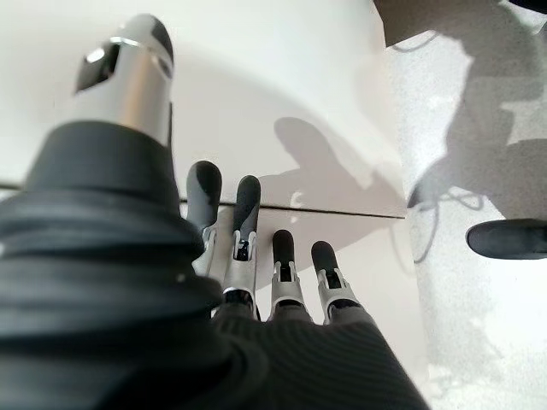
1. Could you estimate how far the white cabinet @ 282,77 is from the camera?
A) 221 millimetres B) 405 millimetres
A) 221 millimetres
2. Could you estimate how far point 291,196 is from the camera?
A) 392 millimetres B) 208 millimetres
B) 208 millimetres
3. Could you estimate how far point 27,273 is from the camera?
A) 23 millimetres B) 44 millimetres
B) 44 millimetres
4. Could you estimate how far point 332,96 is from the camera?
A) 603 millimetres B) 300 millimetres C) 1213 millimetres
B) 300 millimetres
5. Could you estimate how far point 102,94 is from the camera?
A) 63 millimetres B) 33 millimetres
A) 63 millimetres
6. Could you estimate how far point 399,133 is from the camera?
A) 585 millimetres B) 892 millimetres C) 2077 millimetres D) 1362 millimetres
A) 585 millimetres
